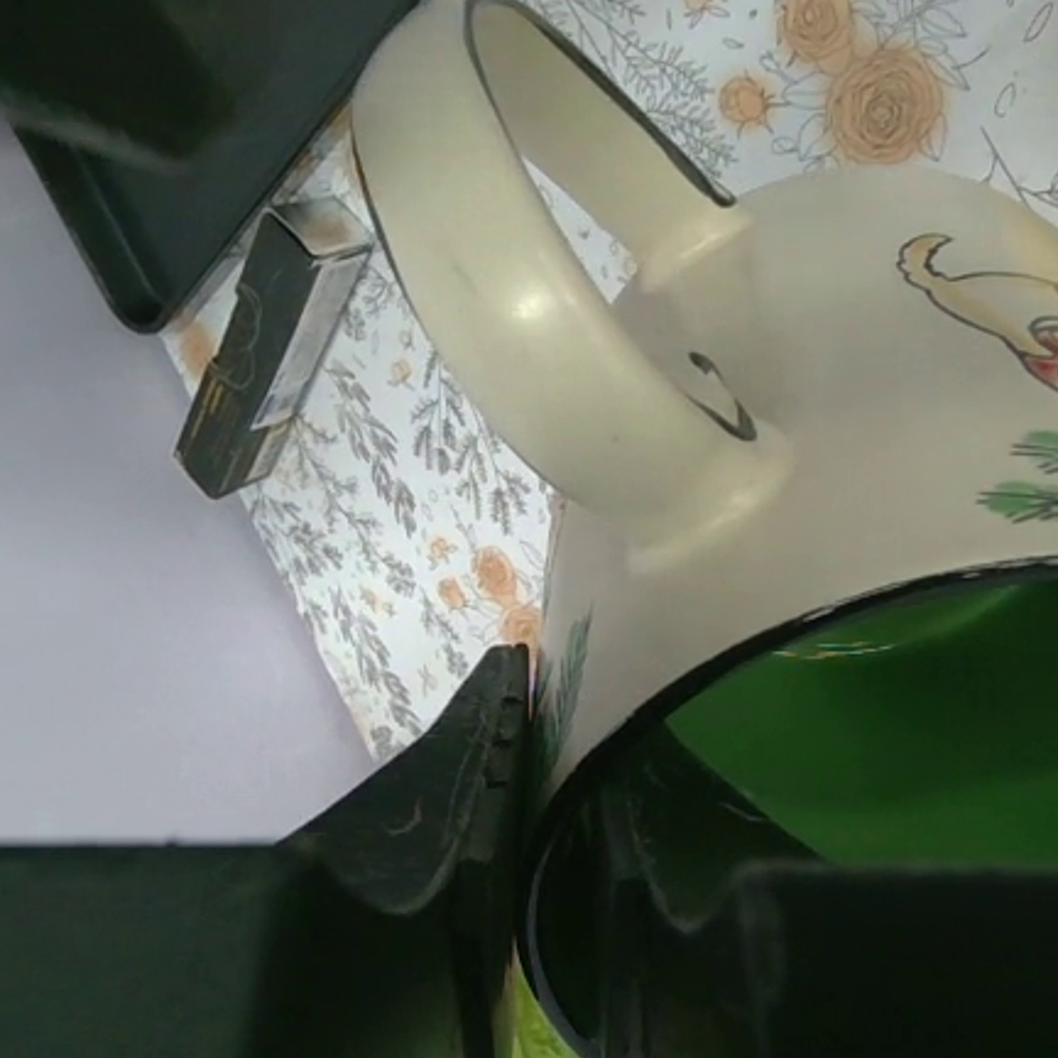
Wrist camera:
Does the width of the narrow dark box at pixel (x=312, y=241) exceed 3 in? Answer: No.
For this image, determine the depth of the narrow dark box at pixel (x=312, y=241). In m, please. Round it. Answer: 0.52
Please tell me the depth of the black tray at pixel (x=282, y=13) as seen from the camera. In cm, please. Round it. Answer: 54
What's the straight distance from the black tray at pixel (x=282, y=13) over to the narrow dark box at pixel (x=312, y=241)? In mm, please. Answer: 124
